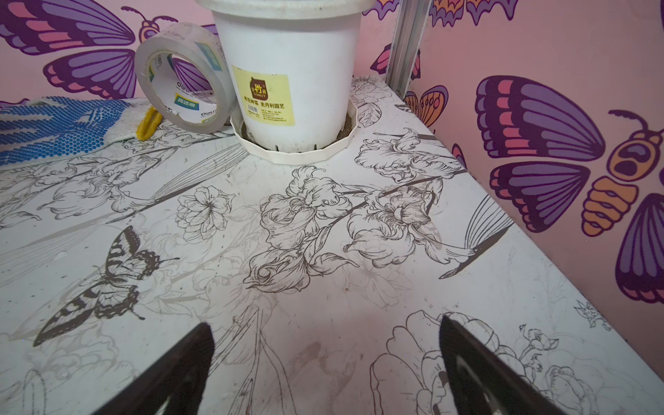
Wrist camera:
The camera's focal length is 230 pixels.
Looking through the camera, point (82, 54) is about 321 millimetres away.
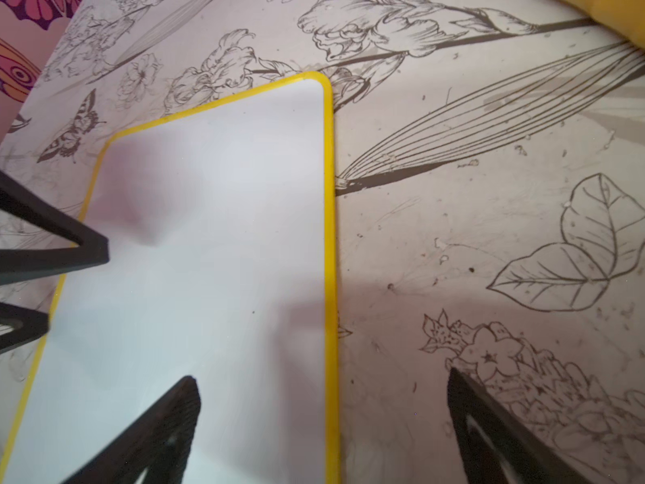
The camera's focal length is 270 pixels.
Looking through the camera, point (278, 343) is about 139 millimetres away.
